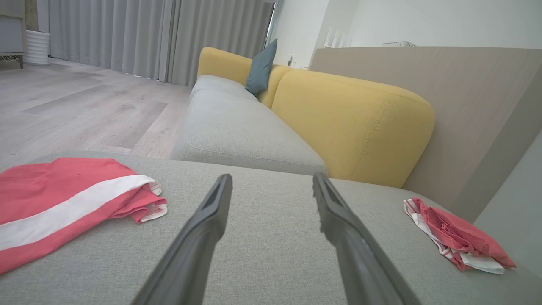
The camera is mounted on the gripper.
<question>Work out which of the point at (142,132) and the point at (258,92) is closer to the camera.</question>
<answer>Closer: the point at (142,132)</answer>
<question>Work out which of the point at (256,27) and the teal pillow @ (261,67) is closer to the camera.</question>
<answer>Closer: the teal pillow @ (261,67)</answer>
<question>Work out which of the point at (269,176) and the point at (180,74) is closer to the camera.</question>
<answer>Closer: the point at (269,176)</answer>
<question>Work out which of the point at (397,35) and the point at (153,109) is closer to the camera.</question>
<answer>Closer: the point at (397,35)</answer>
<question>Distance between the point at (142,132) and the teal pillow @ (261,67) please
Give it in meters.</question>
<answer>My estimate is 1.12 metres.</answer>
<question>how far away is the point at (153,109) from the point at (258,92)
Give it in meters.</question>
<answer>Somewhere around 0.99 metres.</answer>
